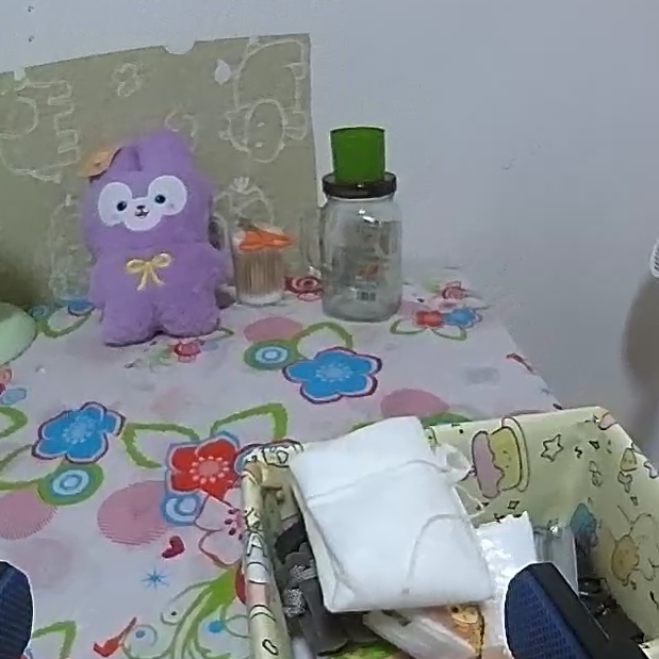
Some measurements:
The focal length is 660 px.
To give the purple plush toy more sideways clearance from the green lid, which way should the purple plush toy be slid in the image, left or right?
left
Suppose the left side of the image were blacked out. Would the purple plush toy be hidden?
yes
